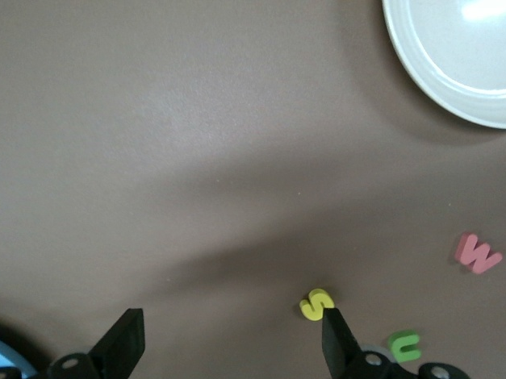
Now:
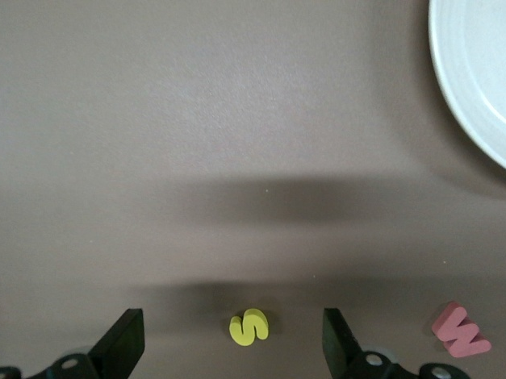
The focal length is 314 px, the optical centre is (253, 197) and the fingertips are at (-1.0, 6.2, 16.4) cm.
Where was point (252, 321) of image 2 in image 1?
[318, 298]
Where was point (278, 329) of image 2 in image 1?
[339, 298]
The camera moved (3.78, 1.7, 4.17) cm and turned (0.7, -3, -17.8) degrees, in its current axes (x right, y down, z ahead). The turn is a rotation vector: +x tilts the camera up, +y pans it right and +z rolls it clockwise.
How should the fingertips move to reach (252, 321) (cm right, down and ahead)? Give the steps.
Match in image 1: (318, 298)
Lens distortion: small
Without the rotation = (318, 298) rotated by (-0.7, 3, 17.8) degrees = (300, 321)
Parallax in x = 300 - 252 = 48 px
Pixels from centre = 300 - 253 = 47 px
Depth = (focal length * move right - pixels from centre * move ahead) / parallax = (314 * 3.78 - 47 * 4.17) / 48 = (1186.92 - 195.99) / 48 = 990.93 / 48 = 20.6 cm
Right of the camera = (x - centre x) * depth / focal length = (252 - 253) * 20.6 / 314 = -0.1 cm
Down from the camera = (y - centre y) * depth / focal length = (321 - 197) * 20.6 / 314 = 8.1 cm
From the fingertips = (right, down, depth) - fingertips = (-0.1, 8.1, 20.6) - (-1.0, 6.2, 16.4) = (0.9, 1.9, 4.2) cm
Between the fingers? no
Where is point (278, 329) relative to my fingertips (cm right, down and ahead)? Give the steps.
Match in image 1: (339, 298)
Lens distortion: small
Without the rotation = (339, 298) rotated by (-0.7, 3, 17.8) degrees = (321, 328)
Parallax in x = 321 - 278 = 43 px
Pixels from centre = 321 - 253 = 68 px
Depth = (focal length * move right - pixels from centre * move ahead) / parallax = (314 * 3.78 - 68 * 4.17) / 43 = (1186.92 - 283.56) / 43 = 903.36 / 43 = 21.0 cm
Right of the camera = (x - centre x) * depth / focal length = (278 - 253) * 21.0 / 314 = 1.7 cm
Down from the camera = (y - centre y) * depth / focal length = (329 - 197) * 21.0 / 314 = 8.8 cm
From the fingertips = (right, down, depth) - fingertips = (1.7, 8.8, 21.0) - (-1.0, 6.2, 16.4) = (2.7, 2.6, 4.6) cm
Between the fingers? no
